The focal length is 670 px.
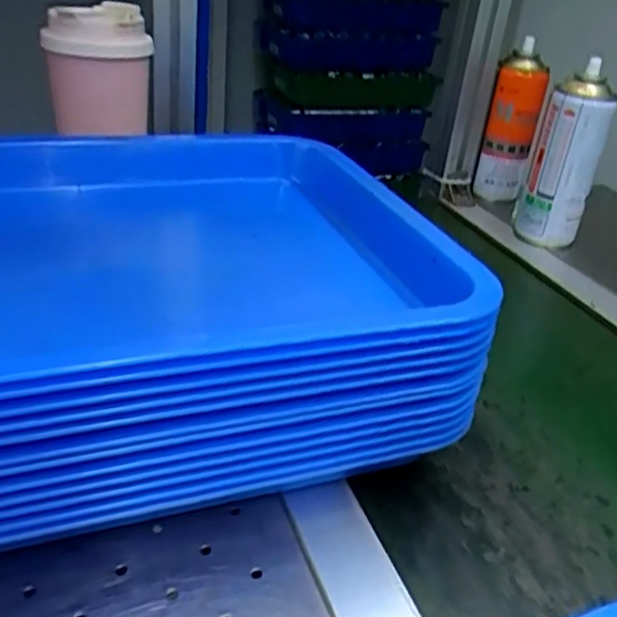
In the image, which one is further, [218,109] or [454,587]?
[218,109]

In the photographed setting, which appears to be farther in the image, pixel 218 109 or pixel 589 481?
pixel 218 109

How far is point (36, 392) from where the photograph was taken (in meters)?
0.25

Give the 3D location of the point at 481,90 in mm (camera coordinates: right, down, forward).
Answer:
(187, -236, 727)

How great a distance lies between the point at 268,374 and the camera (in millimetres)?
288

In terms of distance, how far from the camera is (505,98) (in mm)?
741

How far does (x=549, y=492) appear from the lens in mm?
383

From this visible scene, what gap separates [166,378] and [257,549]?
0.11m

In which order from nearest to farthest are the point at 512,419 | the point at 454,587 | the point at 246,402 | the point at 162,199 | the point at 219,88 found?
the point at 246,402 → the point at 454,587 → the point at 512,419 → the point at 162,199 → the point at 219,88

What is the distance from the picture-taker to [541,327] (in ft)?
2.10

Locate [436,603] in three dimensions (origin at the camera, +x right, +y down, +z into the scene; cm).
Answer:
(6.1, 14.0, 31.7)

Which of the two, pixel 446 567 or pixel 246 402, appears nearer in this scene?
pixel 246 402

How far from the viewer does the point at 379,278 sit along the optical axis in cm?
62.3

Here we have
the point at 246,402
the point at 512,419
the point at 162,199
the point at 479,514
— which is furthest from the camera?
the point at 162,199

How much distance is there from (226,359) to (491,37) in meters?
0.58

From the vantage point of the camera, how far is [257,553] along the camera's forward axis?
1.059ft

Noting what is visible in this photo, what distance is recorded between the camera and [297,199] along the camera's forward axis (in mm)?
539

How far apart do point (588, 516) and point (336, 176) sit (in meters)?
0.31

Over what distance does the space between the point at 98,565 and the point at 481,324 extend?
0.692 feet

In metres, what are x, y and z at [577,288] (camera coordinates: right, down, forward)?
(0.245, -0.018, 0.611)

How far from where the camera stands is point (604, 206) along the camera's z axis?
1.80 meters

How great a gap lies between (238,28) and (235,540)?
4.198 feet

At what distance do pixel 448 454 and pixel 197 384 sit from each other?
19.3 cm
